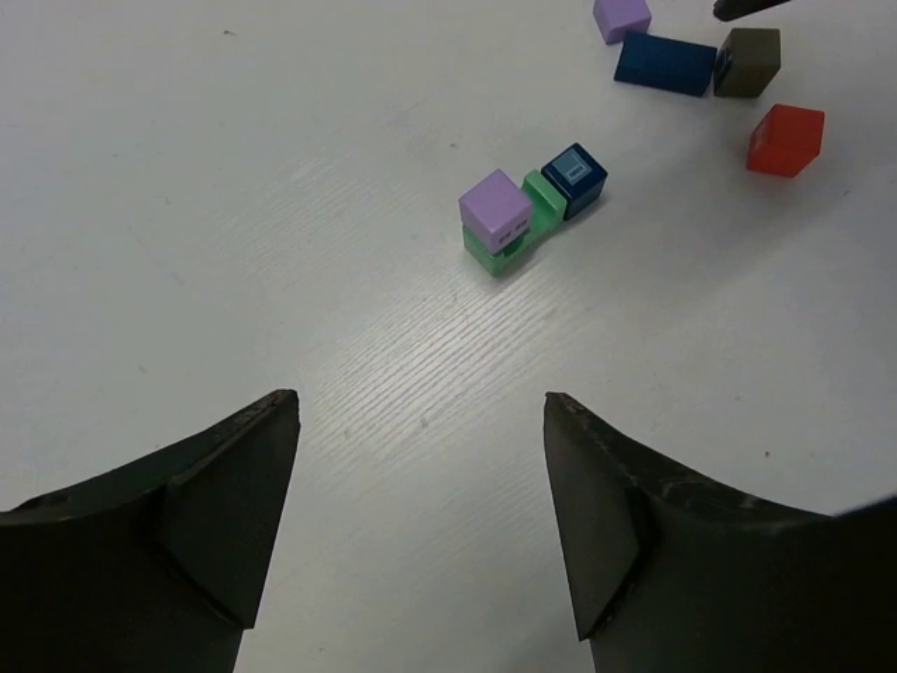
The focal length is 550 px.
find the forward offset of the green block at 550,206 from the fingertips along the gripper's pointing direction
192 mm
What's the sideways correction so the jaws line up with the blue block at 655,62?
146 mm to the right
Should the end effector go left or right so it's aligned with the purple cube at 496,209?
Right
Does the end effector need a leftward or rightward shift to align with the green block at 550,206?
Right
Distance the end effector must still advance to draw even with the purple cube at 496,209?
163 mm
How far ahead of the fingertips, in the direction they point, is the blue block at 655,62?
289 mm
